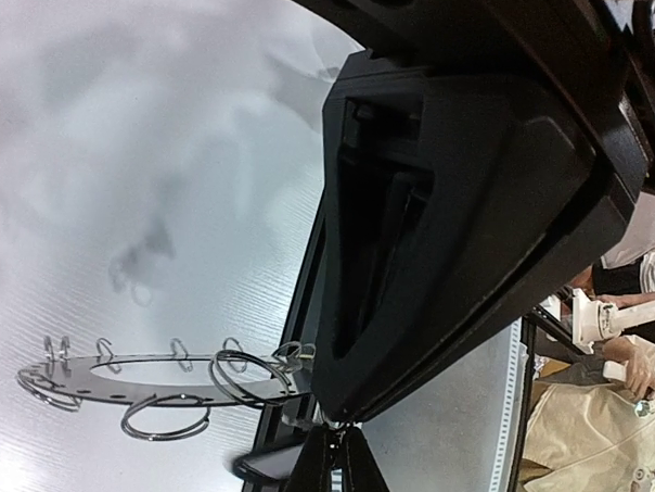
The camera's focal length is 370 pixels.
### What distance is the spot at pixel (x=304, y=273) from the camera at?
roughly 15.8 inches

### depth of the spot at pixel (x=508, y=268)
roughly 2.2 inches

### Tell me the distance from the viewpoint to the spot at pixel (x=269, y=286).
roughly 14.7 inches

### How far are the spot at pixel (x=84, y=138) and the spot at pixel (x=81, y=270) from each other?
roughly 4.9 inches

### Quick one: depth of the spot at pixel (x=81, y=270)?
roughly 10.5 inches

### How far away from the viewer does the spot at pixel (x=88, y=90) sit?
roughly 11.6 inches

